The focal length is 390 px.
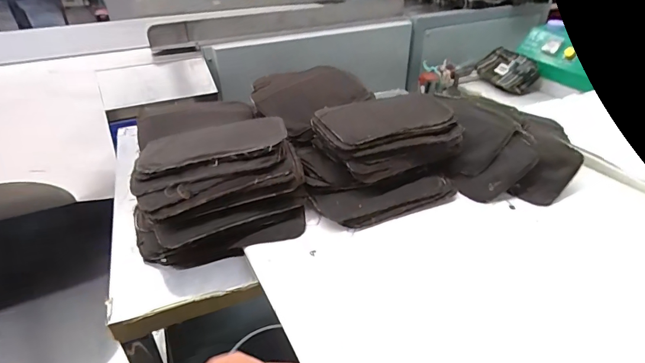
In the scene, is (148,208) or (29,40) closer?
(148,208)

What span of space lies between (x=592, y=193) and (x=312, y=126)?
1.482ft

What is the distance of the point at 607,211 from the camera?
0.595 m

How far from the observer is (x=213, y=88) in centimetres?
103.8

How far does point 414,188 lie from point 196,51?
2.504ft

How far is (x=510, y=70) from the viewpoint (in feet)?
4.317

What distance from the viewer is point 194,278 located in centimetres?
48.3

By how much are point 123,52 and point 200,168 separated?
2.288 ft

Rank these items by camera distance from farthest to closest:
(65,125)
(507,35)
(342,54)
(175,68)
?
(507,35) → (342,54) → (175,68) → (65,125)

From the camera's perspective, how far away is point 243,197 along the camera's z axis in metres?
0.494

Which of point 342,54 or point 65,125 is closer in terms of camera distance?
point 65,125

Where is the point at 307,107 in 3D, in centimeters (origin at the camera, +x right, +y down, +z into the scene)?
(-2.7, -13.5, 71.4)

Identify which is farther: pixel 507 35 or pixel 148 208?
pixel 507 35

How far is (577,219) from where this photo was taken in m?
0.573

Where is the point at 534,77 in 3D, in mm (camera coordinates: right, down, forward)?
(699, -344, 1293)

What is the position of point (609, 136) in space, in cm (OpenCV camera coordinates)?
(63.2, -9.8, 86.4)

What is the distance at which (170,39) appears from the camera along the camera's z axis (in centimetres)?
105.7

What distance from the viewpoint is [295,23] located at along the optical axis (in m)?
1.159

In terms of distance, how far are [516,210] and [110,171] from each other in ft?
2.530

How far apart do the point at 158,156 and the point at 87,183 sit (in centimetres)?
42.0

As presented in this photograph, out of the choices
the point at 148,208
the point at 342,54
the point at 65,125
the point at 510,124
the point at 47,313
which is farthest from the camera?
the point at 342,54

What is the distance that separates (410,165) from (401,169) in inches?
0.77

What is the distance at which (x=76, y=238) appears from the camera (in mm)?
1264
